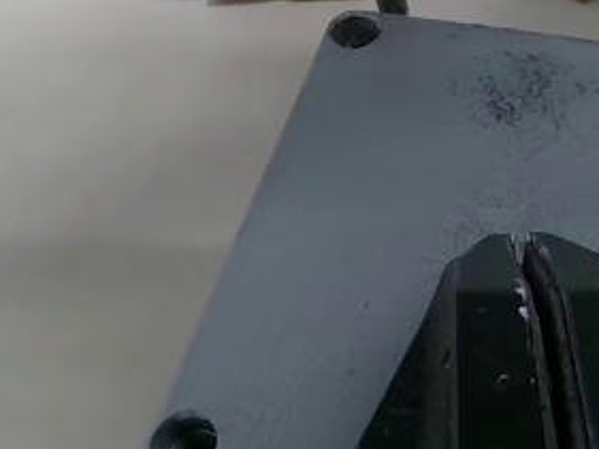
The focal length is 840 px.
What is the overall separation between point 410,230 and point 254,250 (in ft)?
0.07

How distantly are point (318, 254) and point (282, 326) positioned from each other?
0.035 feet

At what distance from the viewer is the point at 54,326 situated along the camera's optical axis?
0.594 ft

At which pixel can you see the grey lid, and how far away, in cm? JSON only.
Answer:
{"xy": [548, 132], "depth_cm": 11.1}

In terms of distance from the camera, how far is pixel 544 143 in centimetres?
11.1

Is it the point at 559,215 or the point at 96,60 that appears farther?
the point at 96,60

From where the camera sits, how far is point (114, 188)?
0.20 meters

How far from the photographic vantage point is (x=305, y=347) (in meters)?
0.10

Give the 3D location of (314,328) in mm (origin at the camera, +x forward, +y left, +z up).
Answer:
(102, -2, -12)

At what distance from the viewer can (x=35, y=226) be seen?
0.647ft

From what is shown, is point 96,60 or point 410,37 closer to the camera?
point 410,37

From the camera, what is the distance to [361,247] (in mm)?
107

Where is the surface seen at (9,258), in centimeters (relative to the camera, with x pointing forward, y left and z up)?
(19.4, 6.2, -0.7)

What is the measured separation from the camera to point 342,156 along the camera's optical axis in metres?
0.12

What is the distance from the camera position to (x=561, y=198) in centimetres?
10.6

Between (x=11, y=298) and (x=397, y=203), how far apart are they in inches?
4.22

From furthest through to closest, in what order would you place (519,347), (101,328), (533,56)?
1. (101,328)
2. (533,56)
3. (519,347)

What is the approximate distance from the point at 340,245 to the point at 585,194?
0.03 m
